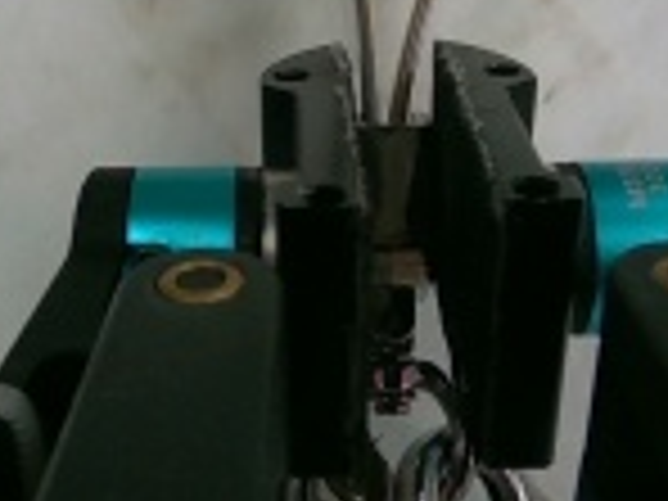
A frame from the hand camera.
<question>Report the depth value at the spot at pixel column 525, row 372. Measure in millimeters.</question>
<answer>About 90 millimeters</answer>
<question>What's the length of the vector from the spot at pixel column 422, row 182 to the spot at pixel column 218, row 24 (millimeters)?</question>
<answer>About 39 millimeters</answer>
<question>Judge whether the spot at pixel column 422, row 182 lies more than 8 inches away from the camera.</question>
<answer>No</answer>
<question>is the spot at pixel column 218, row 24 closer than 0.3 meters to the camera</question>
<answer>Yes</answer>
